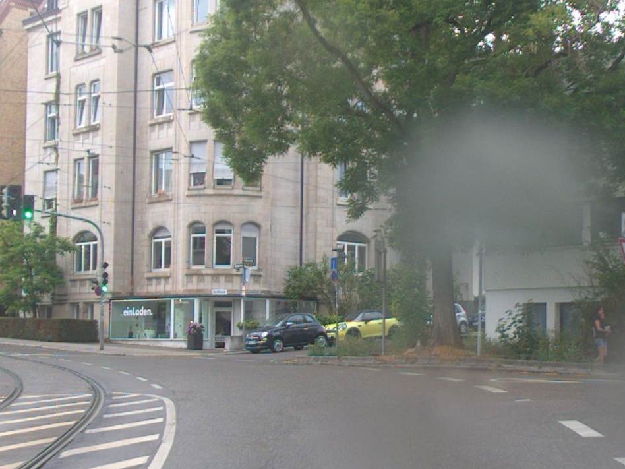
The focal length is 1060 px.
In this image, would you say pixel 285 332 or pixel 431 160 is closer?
pixel 431 160

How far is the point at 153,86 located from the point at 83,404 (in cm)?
3895

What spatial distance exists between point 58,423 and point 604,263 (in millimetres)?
19340

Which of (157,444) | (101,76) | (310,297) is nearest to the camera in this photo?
(157,444)

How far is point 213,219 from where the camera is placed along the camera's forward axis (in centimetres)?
5022

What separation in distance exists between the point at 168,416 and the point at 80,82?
44931 mm

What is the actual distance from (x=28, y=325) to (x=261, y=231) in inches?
519

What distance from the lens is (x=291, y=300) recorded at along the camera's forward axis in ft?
170

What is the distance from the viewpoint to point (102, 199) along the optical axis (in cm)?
5483

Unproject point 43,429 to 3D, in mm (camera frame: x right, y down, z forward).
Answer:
(-3282, 2262, 13144)

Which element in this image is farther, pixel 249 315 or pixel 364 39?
pixel 249 315

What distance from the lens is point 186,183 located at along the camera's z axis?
51157mm

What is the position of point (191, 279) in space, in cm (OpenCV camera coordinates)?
(-567, 203, 5050)

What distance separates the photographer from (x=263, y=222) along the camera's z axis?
5066cm

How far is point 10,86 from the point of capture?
222 feet

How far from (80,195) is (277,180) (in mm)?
11360

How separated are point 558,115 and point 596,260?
9.47 m

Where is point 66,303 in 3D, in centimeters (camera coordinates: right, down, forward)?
(-1285, 347, 5651)

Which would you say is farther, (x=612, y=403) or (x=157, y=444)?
(x=612, y=403)

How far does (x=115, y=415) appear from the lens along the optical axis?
1457cm

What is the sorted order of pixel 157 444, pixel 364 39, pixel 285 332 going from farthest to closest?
pixel 285 332 → pixel 364 39 → pixel 157 444

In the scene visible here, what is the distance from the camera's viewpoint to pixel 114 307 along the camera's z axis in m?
53.4

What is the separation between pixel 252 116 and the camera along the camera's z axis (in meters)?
32.1
